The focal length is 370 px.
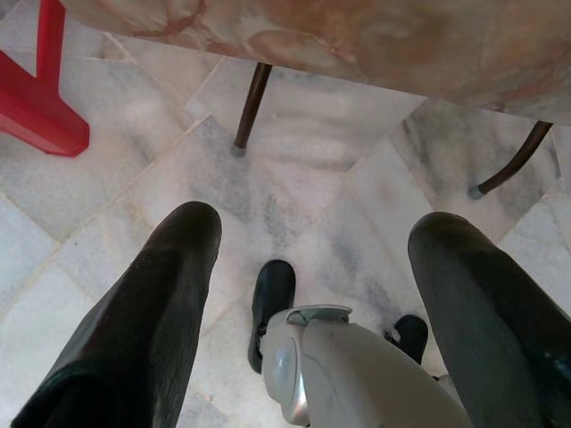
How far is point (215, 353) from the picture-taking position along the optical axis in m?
0.634

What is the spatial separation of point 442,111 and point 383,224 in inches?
10.18

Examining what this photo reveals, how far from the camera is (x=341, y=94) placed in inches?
27.25

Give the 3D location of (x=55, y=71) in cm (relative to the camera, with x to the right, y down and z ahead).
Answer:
(-34.3, -20.8, 52.3)

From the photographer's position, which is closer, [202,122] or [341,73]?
[341,73]

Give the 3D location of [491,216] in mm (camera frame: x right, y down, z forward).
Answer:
(409, 6, 729)

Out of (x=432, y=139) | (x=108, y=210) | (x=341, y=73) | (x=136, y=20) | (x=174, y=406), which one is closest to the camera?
(x=174, y=406)

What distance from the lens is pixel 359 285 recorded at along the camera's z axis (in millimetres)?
680

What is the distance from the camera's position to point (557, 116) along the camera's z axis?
45.2cm

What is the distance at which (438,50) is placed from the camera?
348mm

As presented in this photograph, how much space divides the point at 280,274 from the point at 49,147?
430 mm

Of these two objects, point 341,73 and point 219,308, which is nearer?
point 341,73

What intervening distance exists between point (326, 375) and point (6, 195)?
633 mm

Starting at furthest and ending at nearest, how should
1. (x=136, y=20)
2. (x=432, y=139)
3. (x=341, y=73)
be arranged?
(x=432, y=139), (x=341, y=73), (x=136, y=20)

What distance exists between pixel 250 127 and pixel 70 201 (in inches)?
13.17

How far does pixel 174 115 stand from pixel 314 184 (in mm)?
283

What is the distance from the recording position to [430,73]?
0.391 metres

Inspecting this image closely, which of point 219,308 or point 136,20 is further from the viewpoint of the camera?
point 219,308

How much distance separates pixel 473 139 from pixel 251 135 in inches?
17.62

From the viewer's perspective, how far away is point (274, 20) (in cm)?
33.3

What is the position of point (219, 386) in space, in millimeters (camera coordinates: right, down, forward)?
(-125, 306, 631)

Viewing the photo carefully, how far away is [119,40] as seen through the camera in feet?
2.095

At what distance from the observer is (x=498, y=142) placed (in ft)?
2.417
